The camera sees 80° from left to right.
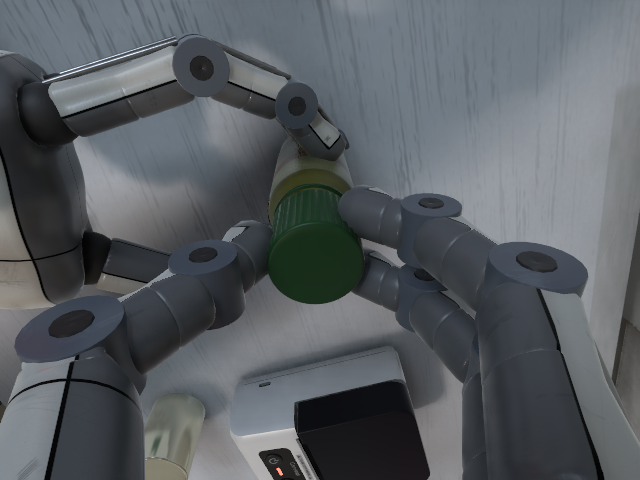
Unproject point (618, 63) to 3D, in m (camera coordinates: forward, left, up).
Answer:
(0.194, -0.151, 0.089)

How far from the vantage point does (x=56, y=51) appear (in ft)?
0.602

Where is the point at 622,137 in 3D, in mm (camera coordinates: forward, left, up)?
(212, -167, 57)

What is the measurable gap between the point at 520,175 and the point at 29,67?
9.12 inches

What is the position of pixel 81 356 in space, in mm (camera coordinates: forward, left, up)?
(72, 45, -22)

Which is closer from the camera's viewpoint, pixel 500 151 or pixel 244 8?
pixel 244 8

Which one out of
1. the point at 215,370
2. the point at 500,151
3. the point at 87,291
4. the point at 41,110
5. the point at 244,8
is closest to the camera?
the point at 41,110

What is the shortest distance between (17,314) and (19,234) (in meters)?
0.180

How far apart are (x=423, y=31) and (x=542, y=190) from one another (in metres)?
0.115

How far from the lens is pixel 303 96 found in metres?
0.136

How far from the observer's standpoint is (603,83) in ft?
0.650

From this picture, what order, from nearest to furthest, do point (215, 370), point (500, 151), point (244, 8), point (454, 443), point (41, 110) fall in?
point (41, 110) < point (244, 8) < point (500, 151) < point (215, 370) < point (454, 443)

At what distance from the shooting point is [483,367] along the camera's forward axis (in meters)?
0.062

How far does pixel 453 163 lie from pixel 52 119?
7.30 inches

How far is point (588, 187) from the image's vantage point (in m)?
0.226

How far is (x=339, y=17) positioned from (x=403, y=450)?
0.828ft

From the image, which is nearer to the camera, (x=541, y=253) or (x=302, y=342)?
(x=541, y=253)

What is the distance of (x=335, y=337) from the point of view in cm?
27.5

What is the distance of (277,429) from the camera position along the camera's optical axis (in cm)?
24.3

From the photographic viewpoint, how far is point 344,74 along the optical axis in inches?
7.57

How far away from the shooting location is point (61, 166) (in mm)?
131

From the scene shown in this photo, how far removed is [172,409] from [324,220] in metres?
0.243

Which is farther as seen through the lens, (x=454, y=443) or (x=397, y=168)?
(x=454, y=443)
